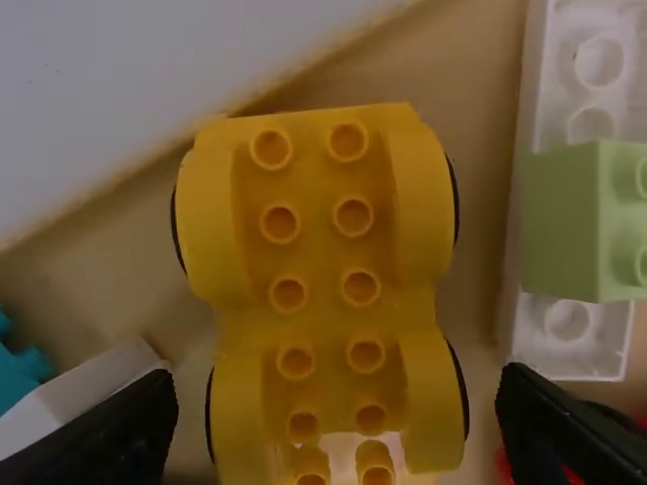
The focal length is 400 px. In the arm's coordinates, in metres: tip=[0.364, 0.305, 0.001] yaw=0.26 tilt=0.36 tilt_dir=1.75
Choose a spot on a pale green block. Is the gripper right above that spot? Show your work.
Pale green block: pixel (571, 223)
Where the gripper would land: (334, 389)
Offset right in the image ~ 0.052 m
Offset up in the image ~ 0.040 m
Image right, in the arm's axes = (cos(yaw), sin(yaw)) = (cos(0.26), sin(0.26)) = (0.966, 0.257)
Image up, in the arm's axes = (-sin(yaw), cos(yaw)) = (-0.257, 0.966)
Move = offset right * image right + offset up * image up = 0.052 * (0.966, 0.257) + 0.040 * (-0.257, 0.966) = (0.040, 0.052) m
Goal = tip + move = (0.364, 0.305) + (0.040, 0.052) = (0.404, 0.357) m
Length of the move = sqrt(0.040**2 + 0.052**2) = 0.066 m
Lined up (within 0.02 m)? 0.066 >= 0.02, so no
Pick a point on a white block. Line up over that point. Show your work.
White block: pixel (566, 334)
Where the gripper would land: (334, 389)
Offset right in the image ~ 0.066 m
Offset up in the image ~ 0.007 m
Image right, in the arm's axes = (cos(yaw), sin(yaw)) = (cos(0.26), sin(0.26)) = (0.966, 0.257)
Image up, in the arm's axes = (-sin(yaw), cos(yaw)) = (-0.257, 0.966)
Move = offset right * image right + offset up * image up = 0.066 * (0.966, 0.257) + 0.007 * (-0.257, 0.966) = (0.062, 0.024) m
Goal = tip + move = (0.364, 0.305) + (0.062, 0.024) = (0.426, 0.329) m
Length of the move = sqrt(0.062**2 + 0.024**2) = 0.066 m
Lined up before the move (within 0.02 m)? 0.066 >= 0.02, so no
